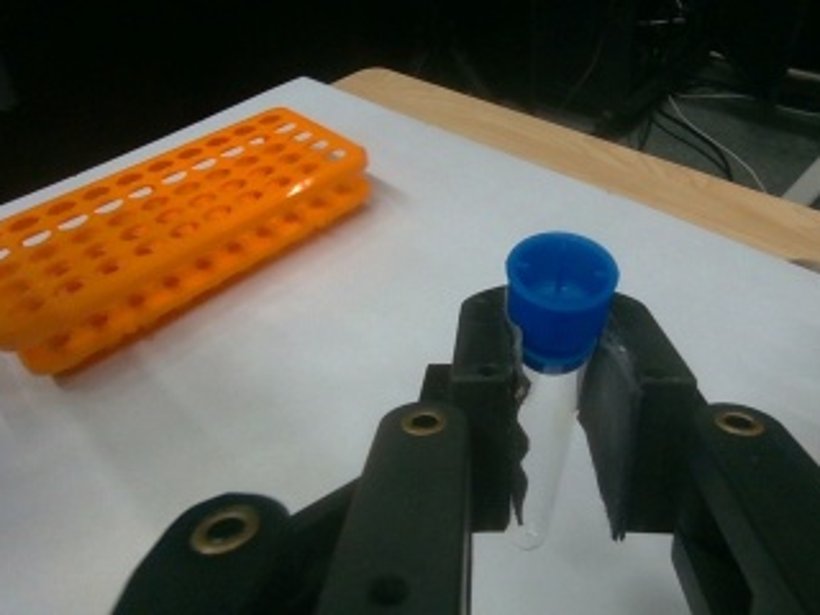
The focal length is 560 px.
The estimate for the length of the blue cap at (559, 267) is 0.02 m.
